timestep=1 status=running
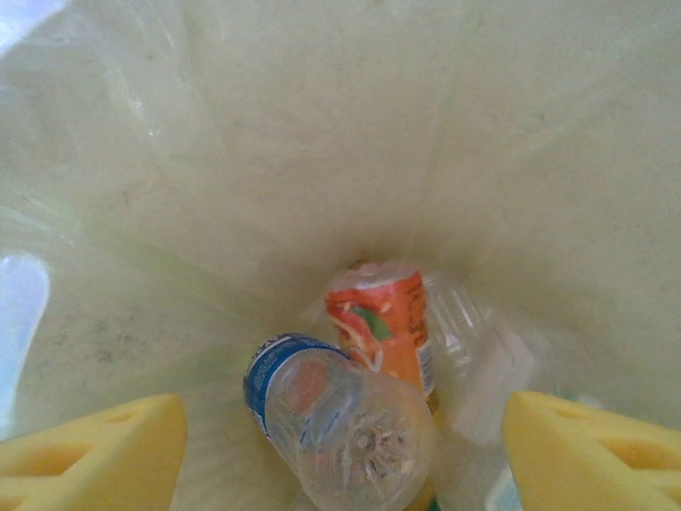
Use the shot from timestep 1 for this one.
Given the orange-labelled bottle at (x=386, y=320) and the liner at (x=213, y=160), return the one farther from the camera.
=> orange-labelled bottle
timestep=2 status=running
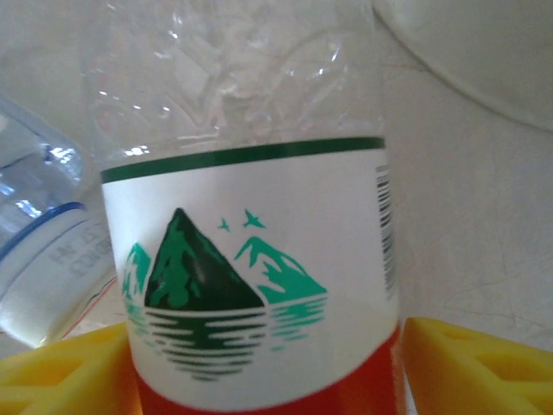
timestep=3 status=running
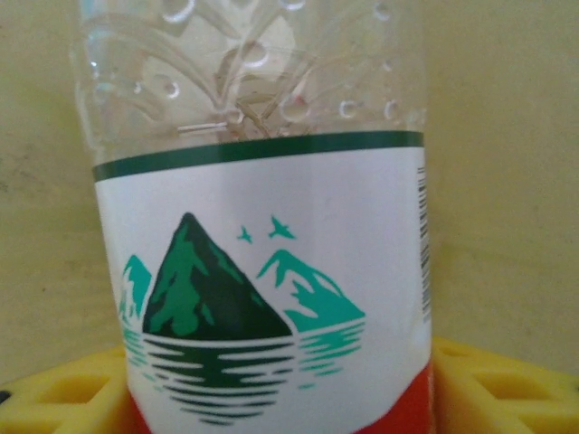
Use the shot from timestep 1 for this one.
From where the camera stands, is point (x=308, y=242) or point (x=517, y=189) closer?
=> point (x=517, y=189)
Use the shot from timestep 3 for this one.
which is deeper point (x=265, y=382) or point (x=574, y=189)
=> point (x=574, y=189)
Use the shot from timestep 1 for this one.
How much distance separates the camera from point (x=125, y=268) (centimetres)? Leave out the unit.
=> 16.3
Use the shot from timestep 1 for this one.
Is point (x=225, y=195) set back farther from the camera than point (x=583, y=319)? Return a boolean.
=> false
